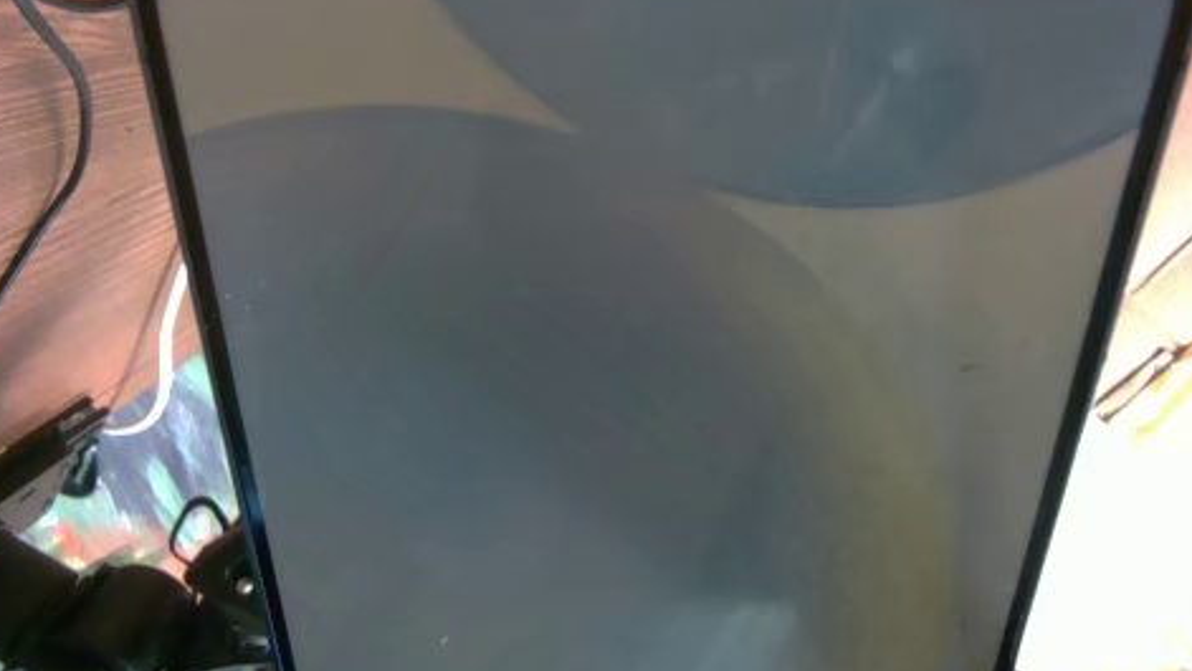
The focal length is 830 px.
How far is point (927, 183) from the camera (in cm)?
6.7
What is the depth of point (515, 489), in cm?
8.0
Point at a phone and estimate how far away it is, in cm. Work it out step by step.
Location: (656, 234)
Edges: (223, 422), (1079, 422)
Size in pixels = 1079 - 223 = 856 px
Actual size: about 7.9 cm
Distance = focal length * actual size / size in pixels = 830 * 7.9 / 856 = 7.7 cm
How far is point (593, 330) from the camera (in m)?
0.07
